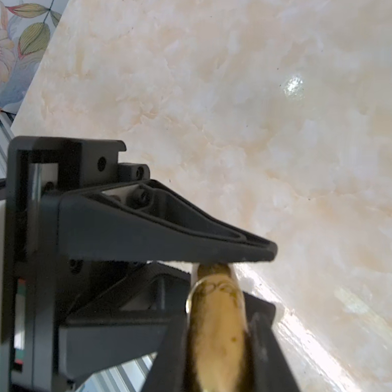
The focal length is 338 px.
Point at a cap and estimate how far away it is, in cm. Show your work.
Position in the image: (217, 354)
Edge pixels: (187, 352), (250, 349)
Size in pixels = √((250 − 187)² + (352 − 349)²) = 63 px
Real size ≈ 1.5 cm
Distance = focal length × real size ÷ size in pixels = 338 × 1.5 ÷ 63 = 8.0 cm
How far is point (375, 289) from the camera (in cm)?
25.6
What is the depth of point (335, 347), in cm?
26.5
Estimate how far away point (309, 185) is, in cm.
29.5
